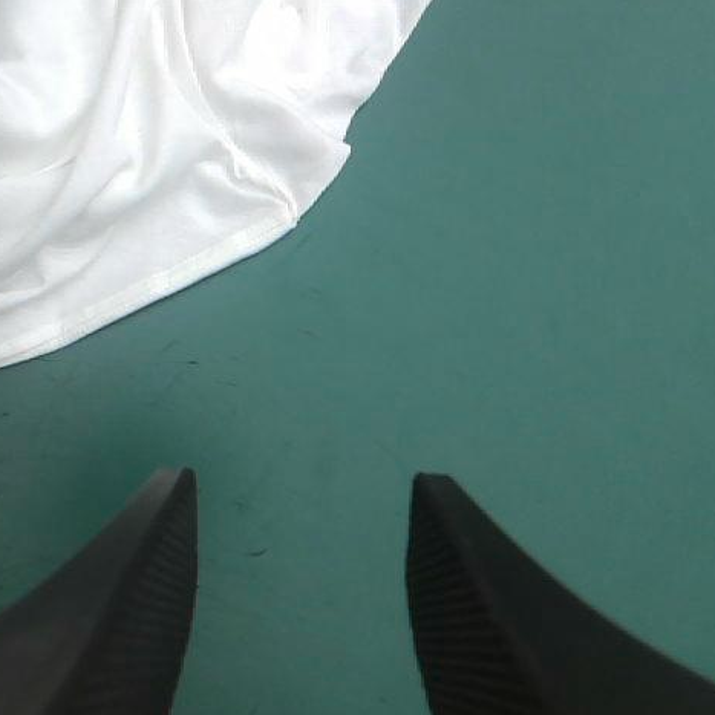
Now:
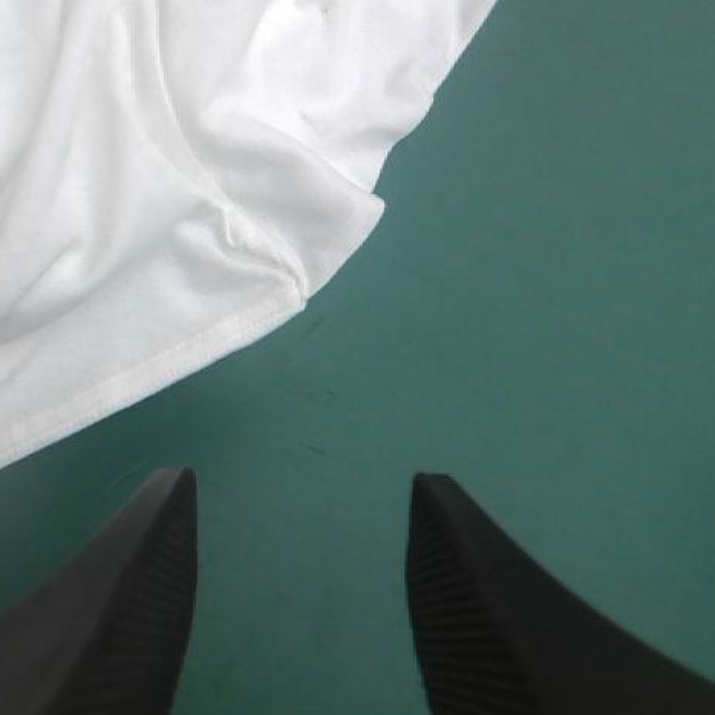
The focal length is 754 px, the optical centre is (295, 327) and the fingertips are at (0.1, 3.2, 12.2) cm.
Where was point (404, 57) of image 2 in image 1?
[360, 46]
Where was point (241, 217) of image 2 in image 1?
[245, 158]
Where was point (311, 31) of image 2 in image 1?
[291, 24]
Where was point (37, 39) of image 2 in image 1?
[101, 25]
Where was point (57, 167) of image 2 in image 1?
[117, 111]
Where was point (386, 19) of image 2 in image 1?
[345, 19]
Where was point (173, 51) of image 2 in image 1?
[194, 32]
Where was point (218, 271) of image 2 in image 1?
[230, 197]
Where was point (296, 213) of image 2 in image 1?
[284, 155]
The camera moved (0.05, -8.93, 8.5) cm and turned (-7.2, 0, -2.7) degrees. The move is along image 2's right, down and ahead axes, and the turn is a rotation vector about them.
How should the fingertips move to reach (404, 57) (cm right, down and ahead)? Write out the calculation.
Match in image 1: (360, 46)
Lens distortion: small
With the camera's turn undone = (360, 46) rotated by (7.2, 0, 2.7) degrees = (380, -64)
Parallax in y = -64 − 57 = -121 px
Pixels from centre = -64 − 327 = -391 px
Depth = (focal length × move down − pixels from centre × move ahead) ÷ parallax = (754 × (-8.93) − (-391) × 8.5) ÷ (-121) = (-6733.22 − (-3323.5)) ÷ (-121) = -3409.72 ÷ (-121) = 28.2 cm
Right of the camera = (x − centre x) × depth ÷ focal length = (404 − 295) × 28.2 ÷ 754 = 4.1 cm
Down from the camera = (y − centre y) × depth ÷ focal length = (57 − 327) × 28.2 ÷ 754 = -10.1 cm
From the fingertips = (right, down, depth) − fingertips = (4.1, -10.1, 28.2) − (0.1, 3.2, 12.2) = (4.0, -13.3, 16.0) cm
Between the fingers? no
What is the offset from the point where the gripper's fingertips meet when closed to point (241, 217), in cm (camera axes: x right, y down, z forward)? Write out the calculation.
Match in image 1: (245, 158)
Lens distortion: small
With the camera's turn undone = (245, 158) rotated by (7.2, 0, 2.7) degrees = (254, 53)
Parallax in y = 53 − 217 = -164 px
Pixels from centre = 53 − 327 = -274 px
Depth = (focal length × move down − pixels from centre × move ahead) ÷ parallax = (754 × (-8.93) − (-274) × 8.5) ÷ (-164) = (-6733.22 − (-2329)) ÷ (-164) = -4404.22 ÷ (-164) = 26.9 cm
Right of the camera = (x − centre x) × depth ÷ focal length = (241 − 295) × 26.9 ÷ 754 = -1.9 cm
Down from the camera = (y − centre y) × depth ÷ focal length = (217 − 327) × 26.9 ÷ 754 = -3.9 cm
From the fingertips = (right, down, depth) − fingertips = (-1.9, -3.9, 26.9) − (0.1, 3.2, 12.2) = (-2.0, -7.1, 14.7) cm
Between the fingers? no
